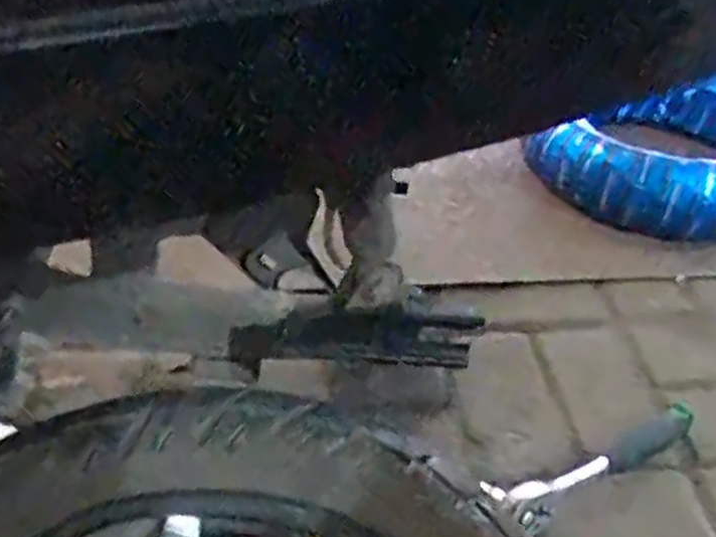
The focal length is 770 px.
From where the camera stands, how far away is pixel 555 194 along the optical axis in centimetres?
108.4

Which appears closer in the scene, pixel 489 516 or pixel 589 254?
pixel 489 516

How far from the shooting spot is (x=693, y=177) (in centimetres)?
99.8

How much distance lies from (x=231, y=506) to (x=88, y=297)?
0.457ft

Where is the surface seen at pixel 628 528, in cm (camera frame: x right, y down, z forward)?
(24.3, 23.4, 68.0)

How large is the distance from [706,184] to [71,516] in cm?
88.2

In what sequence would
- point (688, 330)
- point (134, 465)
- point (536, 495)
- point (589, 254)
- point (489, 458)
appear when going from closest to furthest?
point (134, 465), point (536, 495), point (489, 458), point (688, 330), point (589, 254)

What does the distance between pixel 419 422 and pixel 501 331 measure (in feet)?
0.607

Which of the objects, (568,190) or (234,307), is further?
(568,190)

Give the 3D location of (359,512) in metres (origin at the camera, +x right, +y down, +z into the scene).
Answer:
(0.001, 0.131, 0.413)

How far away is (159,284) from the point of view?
1.446ft

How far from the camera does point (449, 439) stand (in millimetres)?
779

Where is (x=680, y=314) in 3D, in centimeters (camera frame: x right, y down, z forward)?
(39.6, 5.6, 93.3)

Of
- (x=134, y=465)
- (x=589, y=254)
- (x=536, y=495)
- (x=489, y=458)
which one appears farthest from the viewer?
(x=589, y=254)

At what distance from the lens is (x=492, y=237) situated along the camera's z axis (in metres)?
1.051

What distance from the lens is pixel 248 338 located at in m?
0.456

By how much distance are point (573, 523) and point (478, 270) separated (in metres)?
0.423

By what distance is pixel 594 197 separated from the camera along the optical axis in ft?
3.560

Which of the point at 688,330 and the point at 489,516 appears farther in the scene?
the point at 688,330

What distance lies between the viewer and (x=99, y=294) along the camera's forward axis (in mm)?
434

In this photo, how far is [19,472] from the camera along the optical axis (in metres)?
0.402

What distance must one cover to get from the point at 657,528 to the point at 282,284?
45.1cm

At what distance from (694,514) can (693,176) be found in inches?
18.88
